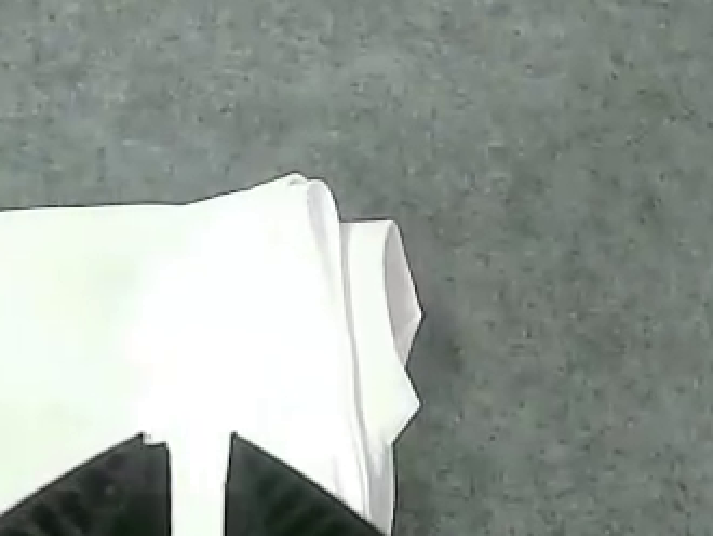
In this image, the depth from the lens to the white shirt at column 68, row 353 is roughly 28.1 cm.
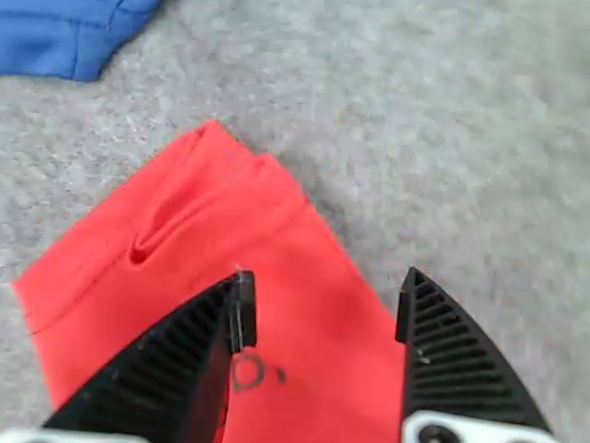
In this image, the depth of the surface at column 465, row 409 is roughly 8.4 cm.
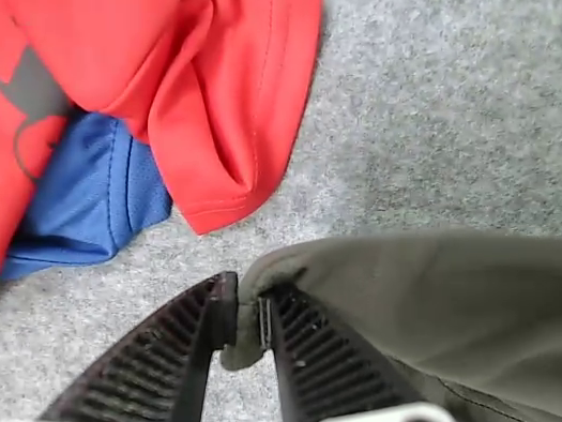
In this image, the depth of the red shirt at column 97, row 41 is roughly 14.1 cm.
